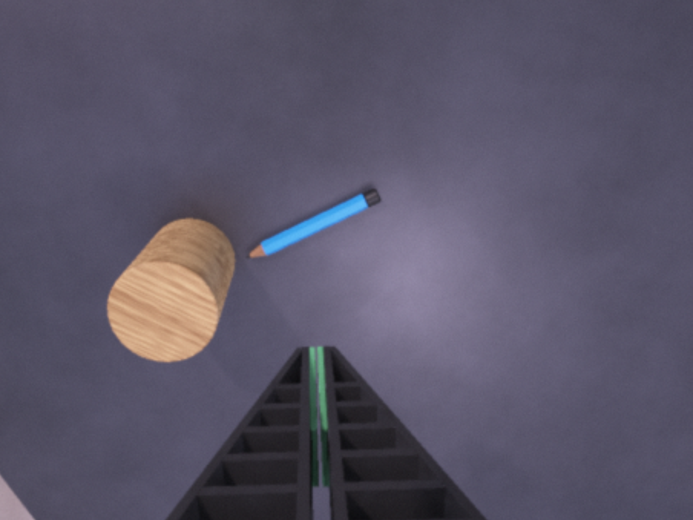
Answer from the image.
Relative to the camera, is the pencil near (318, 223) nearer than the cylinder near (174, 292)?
No.
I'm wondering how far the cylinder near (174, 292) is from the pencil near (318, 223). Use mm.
103 millimetres.
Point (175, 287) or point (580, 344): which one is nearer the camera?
Point (175, 287).
